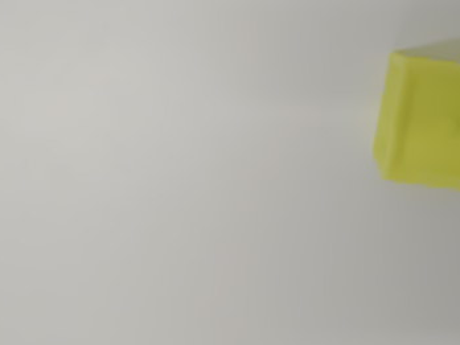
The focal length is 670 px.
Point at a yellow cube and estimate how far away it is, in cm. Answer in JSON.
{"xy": [448, 113], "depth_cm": 30.0}
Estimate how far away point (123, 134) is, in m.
0.35
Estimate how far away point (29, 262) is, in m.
0.37
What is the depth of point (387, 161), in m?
0.31
